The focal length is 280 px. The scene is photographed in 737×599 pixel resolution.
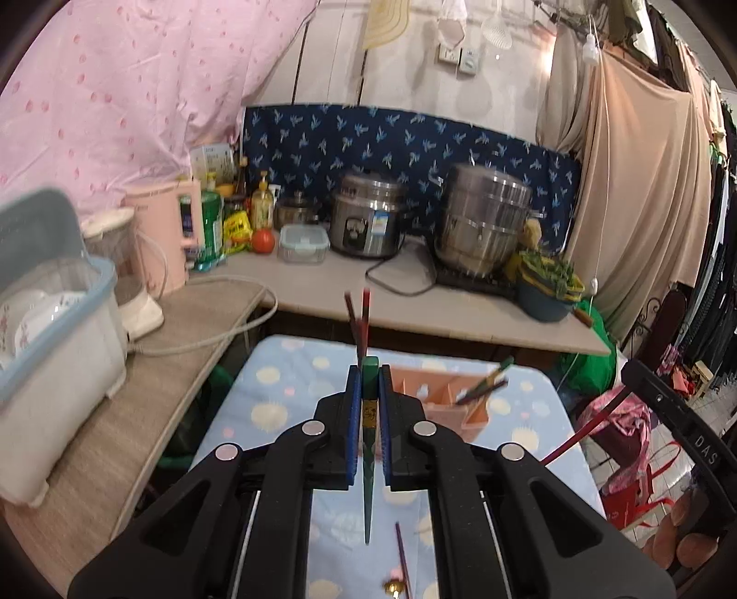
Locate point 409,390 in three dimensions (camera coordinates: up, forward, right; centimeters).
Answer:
(-12.8, 37.9, 5.6)

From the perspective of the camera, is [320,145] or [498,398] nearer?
[498,398]

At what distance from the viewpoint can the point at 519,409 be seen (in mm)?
485

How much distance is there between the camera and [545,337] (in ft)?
2.255

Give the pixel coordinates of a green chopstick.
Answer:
(369, 405)

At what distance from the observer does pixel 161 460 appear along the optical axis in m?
0.399

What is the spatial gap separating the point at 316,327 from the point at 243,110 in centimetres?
95.7

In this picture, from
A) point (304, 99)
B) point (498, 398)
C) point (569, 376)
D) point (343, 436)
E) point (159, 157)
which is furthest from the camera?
point (304, 99)

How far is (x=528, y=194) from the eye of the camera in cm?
70.4

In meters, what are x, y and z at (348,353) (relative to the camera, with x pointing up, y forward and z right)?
(-0.113, 0.585, -0.043)

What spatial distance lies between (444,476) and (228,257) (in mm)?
885

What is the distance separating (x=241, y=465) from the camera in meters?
0.059

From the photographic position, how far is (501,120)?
96.3cm

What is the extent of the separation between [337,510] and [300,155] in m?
1.153

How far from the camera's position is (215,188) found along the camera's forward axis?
34.62 inches

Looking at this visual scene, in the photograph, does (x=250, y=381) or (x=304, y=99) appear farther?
(x=304, y=99)

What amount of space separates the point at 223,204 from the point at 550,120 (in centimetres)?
137.8

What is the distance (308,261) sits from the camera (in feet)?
2.690
